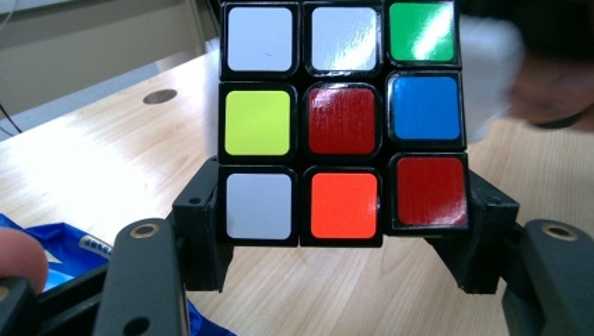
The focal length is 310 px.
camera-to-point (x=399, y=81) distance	75 millimetres
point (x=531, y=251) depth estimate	64 millimetres
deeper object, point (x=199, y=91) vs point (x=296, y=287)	point (x=199, y=91)
